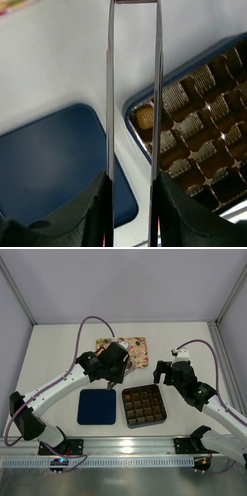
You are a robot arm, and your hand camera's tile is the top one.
Q: How far ahead of the fingertips, along the approach axis, is the flat blue lid at column 41, row 165?
A) 5.4 centimeters B) 11.5 centimeters C) 7.9 centimeters D) 3.7 centimeters
A: B
Q: How far should the end effector advance along its axis to be level with the dark gridded box at column 224, row 120?
A) 25.2 centimeters B) 15.1 centimeters
A: B
Q: How far is the flat blue lid at column 41, row 165 laterally from where the fingertips are?
A) right: 12.4 centimeters B) left: 12.4 centimeters
A: B
Q: Please say whether the dark gridded box at column 224, row 120 lies to the right of the robot's hand.
A) Yes B) No
A: A
